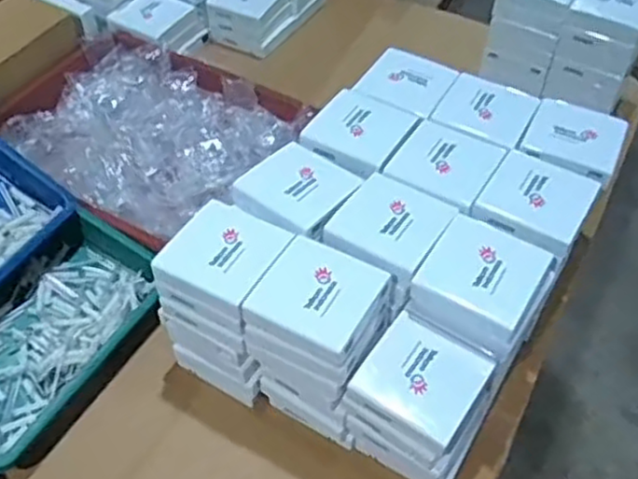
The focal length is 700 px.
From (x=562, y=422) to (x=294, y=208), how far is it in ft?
3.527

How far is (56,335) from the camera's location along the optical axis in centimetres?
64.7

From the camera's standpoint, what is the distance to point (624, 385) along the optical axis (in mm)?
1506

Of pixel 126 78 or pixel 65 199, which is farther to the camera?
pixel 126 78

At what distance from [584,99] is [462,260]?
1.351 feet

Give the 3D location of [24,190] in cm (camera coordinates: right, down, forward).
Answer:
(-29.6, -4.9, 70.1)

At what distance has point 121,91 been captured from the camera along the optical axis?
0.852 metres

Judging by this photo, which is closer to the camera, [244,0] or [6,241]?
[6,241]

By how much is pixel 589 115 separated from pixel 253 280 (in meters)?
0.366

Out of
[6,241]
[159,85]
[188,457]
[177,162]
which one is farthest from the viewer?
[159,85]

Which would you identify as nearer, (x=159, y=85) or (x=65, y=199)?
(x=65, y=199)

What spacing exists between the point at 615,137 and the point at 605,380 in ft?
3.276

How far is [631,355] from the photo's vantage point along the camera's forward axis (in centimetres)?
155.2

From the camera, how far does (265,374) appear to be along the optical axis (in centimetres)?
59.5

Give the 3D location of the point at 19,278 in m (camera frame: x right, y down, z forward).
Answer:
(-0.287, 0.037, 0.667)

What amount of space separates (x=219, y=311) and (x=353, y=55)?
603 millimetres

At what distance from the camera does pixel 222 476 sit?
601mm

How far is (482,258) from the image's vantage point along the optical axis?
55.4cm

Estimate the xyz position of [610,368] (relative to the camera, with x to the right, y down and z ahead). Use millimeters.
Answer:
(636, 281, 1525)

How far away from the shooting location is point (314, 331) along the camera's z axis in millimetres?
508

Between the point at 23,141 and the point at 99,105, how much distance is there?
0.100m

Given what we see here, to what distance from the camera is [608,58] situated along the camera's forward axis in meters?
0.801

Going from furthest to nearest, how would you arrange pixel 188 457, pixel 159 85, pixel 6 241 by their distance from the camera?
1. pixel 159 85
2. pixel 6 241
3. pixel 188 457
